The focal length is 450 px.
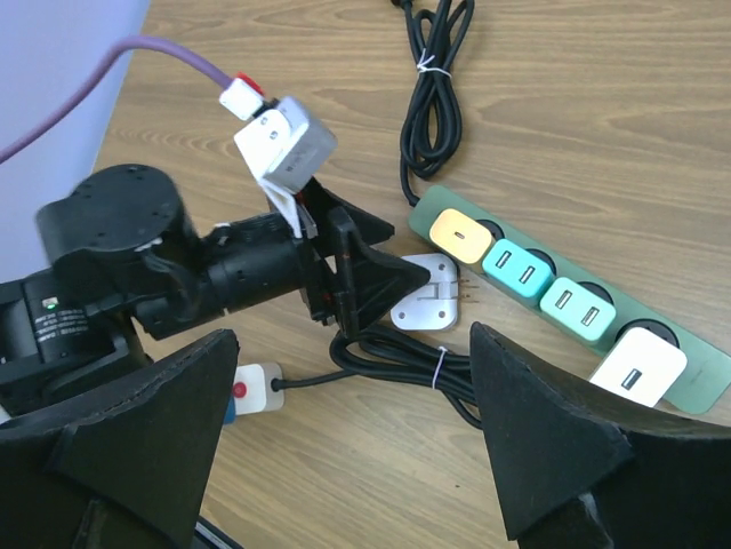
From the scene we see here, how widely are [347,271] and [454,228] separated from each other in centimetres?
8.3

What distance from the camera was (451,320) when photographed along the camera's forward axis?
37.2 cm

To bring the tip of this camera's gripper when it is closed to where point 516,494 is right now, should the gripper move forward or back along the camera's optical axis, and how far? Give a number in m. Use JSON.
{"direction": "back", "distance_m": 0.045}

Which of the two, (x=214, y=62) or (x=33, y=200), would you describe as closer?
(x=214, y=62)

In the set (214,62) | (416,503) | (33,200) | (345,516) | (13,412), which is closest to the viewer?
(13,412)

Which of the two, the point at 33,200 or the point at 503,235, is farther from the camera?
the point at 33,200

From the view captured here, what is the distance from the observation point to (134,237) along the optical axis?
0.714 ft

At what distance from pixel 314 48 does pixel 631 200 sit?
36.5 cm

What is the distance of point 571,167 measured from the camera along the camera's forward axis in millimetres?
361

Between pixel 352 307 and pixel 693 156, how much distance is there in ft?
0.889

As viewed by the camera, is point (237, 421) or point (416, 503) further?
point (237, 421)

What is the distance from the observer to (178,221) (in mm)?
230

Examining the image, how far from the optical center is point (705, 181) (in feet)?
1.045

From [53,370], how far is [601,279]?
345 millimetres

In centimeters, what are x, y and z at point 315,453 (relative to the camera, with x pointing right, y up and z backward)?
(-4.8, -16.4, -42.0)

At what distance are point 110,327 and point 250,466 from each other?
0.818 ft

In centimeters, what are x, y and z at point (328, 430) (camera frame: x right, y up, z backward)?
(-3.6, -14.1, -41.8)

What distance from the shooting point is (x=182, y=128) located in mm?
579

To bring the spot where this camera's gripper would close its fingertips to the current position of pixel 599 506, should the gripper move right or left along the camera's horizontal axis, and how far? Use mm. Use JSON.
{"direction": "right", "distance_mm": 40}

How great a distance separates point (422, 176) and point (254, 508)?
1.170 feet

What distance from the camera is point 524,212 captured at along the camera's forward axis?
0.371m

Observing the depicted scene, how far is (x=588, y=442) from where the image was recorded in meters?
0.070

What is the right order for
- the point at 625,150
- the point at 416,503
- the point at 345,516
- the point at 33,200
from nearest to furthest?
the point at 625,150, the point at 416,503, the point at 345,516, the point at 33,200

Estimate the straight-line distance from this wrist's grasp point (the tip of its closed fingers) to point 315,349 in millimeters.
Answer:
297

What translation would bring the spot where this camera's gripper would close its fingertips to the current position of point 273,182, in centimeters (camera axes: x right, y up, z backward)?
(-4.8, 7.3, -10.4)

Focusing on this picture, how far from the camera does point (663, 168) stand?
0.332 metres

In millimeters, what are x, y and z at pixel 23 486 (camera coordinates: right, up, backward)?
(-45, -27, -58)
